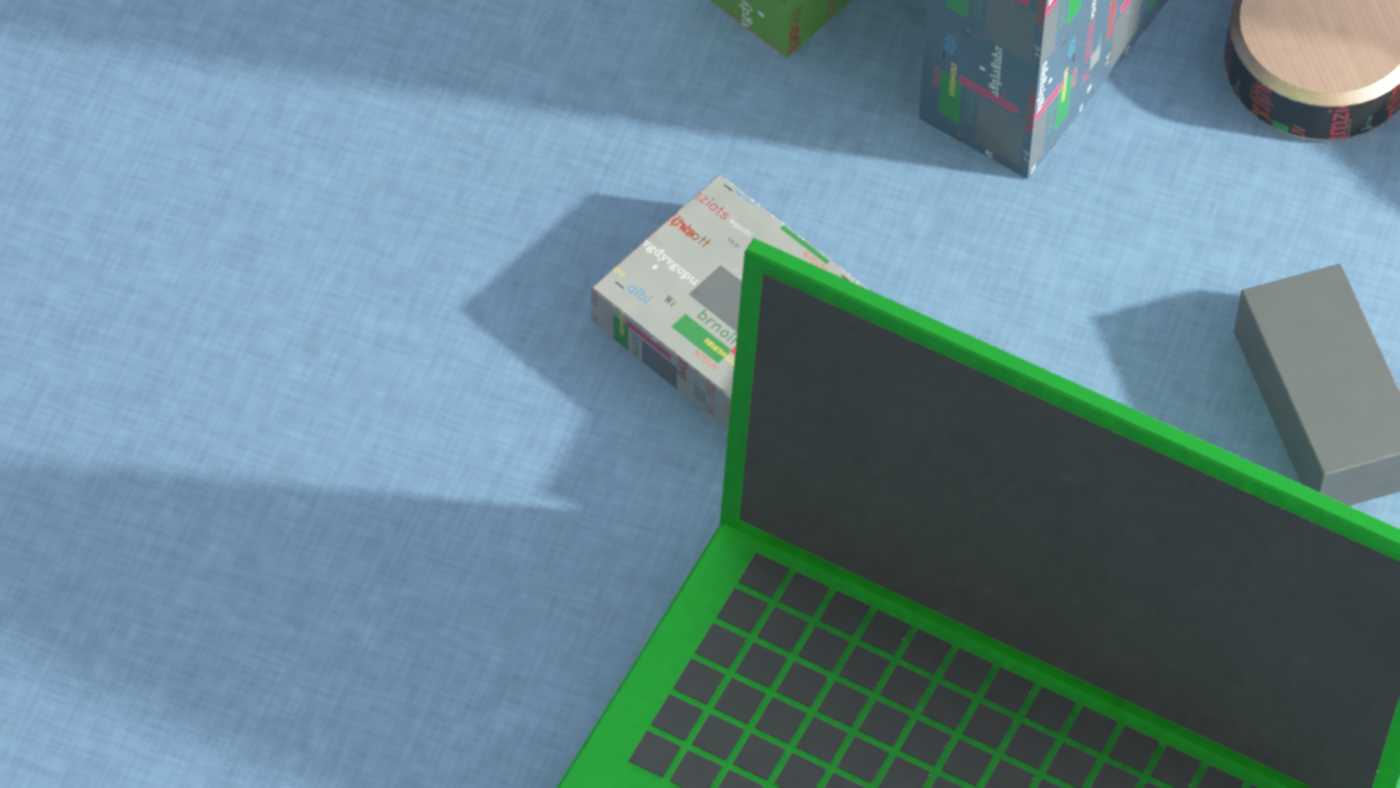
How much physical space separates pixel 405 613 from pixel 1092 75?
0.40 meters

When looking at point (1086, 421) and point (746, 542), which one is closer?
point (1086, 421)

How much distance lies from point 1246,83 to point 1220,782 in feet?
1.13

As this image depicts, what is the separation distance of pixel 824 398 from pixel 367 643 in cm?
23.0

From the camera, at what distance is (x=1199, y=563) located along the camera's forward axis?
6.317 ft

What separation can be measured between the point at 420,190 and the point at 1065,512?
377 mm

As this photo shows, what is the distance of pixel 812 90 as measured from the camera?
220.3cm

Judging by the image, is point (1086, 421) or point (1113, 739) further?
point (1113, 739)

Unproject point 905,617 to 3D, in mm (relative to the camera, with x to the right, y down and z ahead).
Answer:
(85, 93, 2049)

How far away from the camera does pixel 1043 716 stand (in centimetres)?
202.4

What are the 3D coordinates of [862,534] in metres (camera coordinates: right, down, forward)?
(0.067, 0.058, 2.026)

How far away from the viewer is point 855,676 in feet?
6.67

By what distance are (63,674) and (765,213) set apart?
0.36 m

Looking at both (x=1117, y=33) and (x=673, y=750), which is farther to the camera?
(x=1117, y=33)

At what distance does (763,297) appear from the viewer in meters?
1.94

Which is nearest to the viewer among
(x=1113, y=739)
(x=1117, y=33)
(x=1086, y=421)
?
(x=1086, y=421)

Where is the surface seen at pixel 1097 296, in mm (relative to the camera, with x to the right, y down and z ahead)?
(173, -42, 2146)

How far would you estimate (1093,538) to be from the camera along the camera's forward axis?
194.8 centimetres

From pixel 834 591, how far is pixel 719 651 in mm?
56

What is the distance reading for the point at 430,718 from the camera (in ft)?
6.68

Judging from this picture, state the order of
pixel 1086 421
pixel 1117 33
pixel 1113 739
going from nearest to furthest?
pixel 1086 421 → pixel 1113 739 → pixel 1117 33

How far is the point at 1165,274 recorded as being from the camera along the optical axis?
2.15 metres

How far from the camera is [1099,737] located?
2.02 metres
